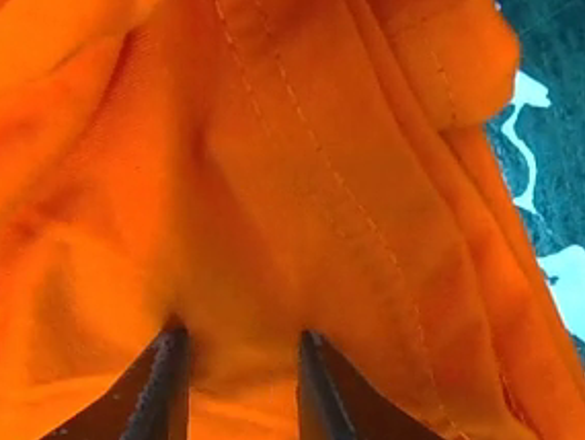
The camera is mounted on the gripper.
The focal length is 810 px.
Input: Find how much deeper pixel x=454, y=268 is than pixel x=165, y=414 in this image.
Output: 1.0 inches
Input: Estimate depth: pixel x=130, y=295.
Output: 5.4 inches
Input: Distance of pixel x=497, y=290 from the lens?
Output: 5.4 inches
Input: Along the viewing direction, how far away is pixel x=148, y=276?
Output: 5.4 inches
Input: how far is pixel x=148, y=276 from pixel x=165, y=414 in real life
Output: 1.4 inches
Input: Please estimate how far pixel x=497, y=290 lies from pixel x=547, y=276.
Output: 0.6 inches
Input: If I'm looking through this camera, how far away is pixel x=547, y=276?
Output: 5.8 inches
